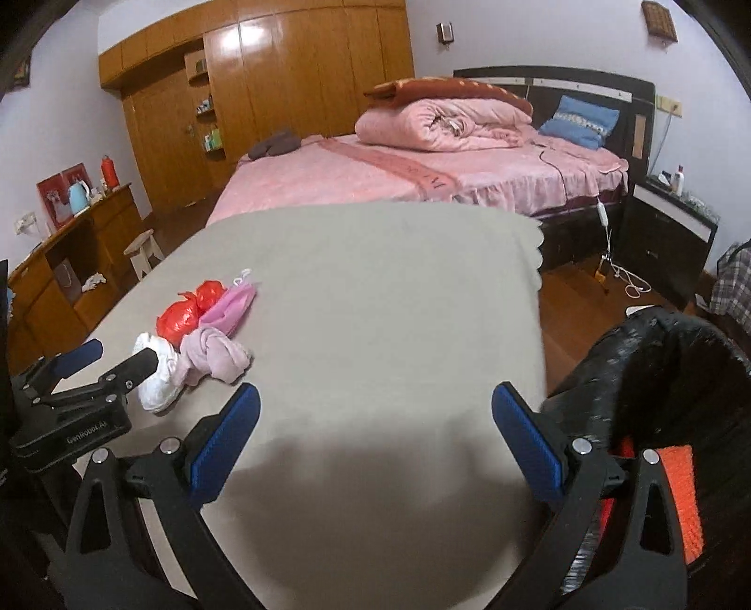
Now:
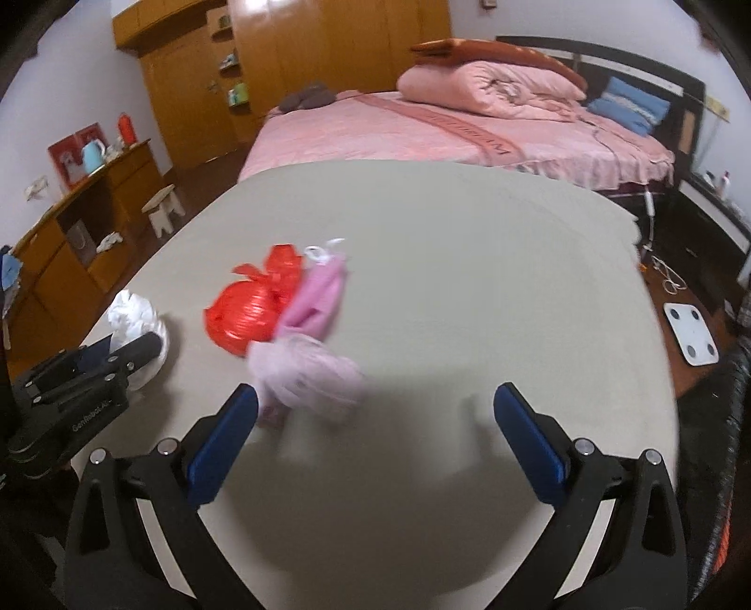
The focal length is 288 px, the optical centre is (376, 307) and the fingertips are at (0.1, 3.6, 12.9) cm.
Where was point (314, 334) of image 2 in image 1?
[220, 331]
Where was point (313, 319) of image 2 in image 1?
[220, 321]
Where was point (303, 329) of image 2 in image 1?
[211, 324]
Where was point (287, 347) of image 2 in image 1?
[198, 334]
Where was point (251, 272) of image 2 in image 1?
[188, 294]
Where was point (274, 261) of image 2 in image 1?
[204, 289]
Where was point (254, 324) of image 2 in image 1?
[184, 324]
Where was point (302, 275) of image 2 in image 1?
[219, 295]
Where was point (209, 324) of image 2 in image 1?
[158, 326]
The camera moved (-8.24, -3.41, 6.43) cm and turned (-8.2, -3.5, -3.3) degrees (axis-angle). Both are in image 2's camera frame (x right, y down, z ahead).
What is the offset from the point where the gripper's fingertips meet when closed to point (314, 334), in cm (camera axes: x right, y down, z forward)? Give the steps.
Match in image 1: (220, 331)
Lens distortion: too large to triangulate
Depth by eye ≈ 16.1 cm
Right of the camera = (x - centre x) × depth / focal length = (314 - 376) × 16.1 / 288 = -3.5 cm
Down from the camera = (y - centre y) × depth / focal length = (334 - 307) × 16.1 / 288 = 1.5 cm
Offset = (right, down, depth) - fingertips = (-3.5, 1.5, 16.1) - (0.1, 3.6, 12.9) = (-3.6, -2.1, 3.2) cm
Between the fingers? no
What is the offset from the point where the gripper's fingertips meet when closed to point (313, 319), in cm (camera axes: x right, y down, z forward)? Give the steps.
Match in image 1: (220, 321)
Lens distortion: too large to triangulate
Depth by eye ≈ 16.1 cm
Right of the camera = (x - centre x) × depth / focal length = (313 - 376) × 16.1 / 288 = -3.5 cm
Down from the camera = (y - centre y) × depth / focal length = (319 - 307) × 16.1 / 288 = 0.7 cm
Offset = (right, down, depth) - fingertips = (-3.5, 0.7, 16.1) - (0.1, 3.6, 12.9) = (-3.6, -2.9, 3.2) cm
Between the fingers? no
